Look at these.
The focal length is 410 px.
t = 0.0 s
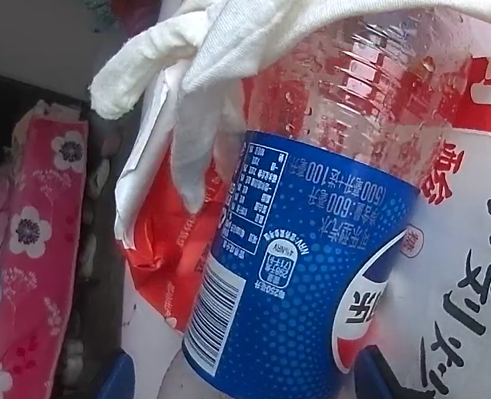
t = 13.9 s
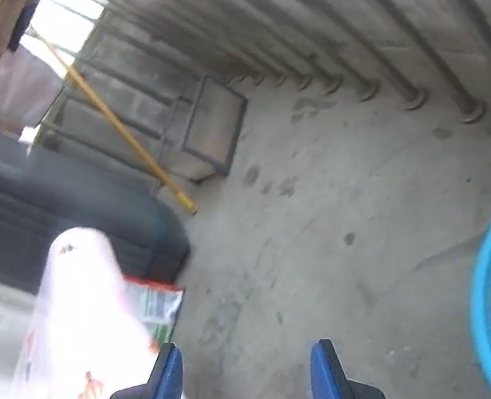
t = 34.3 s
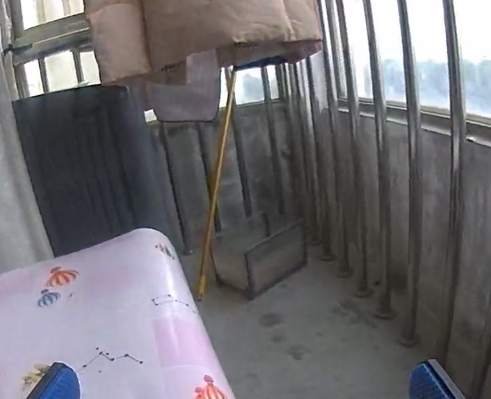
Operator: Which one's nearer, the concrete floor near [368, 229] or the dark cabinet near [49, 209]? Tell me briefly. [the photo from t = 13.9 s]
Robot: That's the concrete floor.
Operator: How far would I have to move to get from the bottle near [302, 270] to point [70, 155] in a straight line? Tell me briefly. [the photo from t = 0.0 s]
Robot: ~90.0 inches
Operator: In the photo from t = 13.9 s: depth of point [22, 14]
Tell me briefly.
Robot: Roughly 31.9 inches from the viewpoint.
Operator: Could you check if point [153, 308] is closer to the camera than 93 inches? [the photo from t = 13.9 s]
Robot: yes
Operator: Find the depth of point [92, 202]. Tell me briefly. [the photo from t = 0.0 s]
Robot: I'd estimate 87.3 inches.
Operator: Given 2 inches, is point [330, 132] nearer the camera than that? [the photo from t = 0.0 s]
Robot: no
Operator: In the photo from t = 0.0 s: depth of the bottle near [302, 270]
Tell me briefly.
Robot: About 4.3 inches from the camera.
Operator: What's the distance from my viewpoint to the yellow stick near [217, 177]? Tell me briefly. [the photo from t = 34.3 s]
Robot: Estimated at 59.1 inches.
